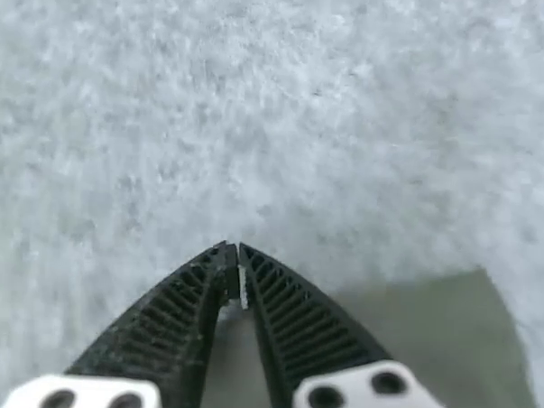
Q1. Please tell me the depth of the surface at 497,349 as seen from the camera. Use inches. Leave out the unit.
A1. 7.0

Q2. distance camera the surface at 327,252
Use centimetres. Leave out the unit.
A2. 15.4

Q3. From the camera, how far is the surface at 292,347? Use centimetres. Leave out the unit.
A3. 9.2

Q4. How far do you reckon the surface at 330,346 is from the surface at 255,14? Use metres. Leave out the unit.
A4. 0.113

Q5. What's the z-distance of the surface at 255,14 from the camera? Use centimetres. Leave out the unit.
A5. 14.4

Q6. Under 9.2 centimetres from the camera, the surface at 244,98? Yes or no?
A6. No

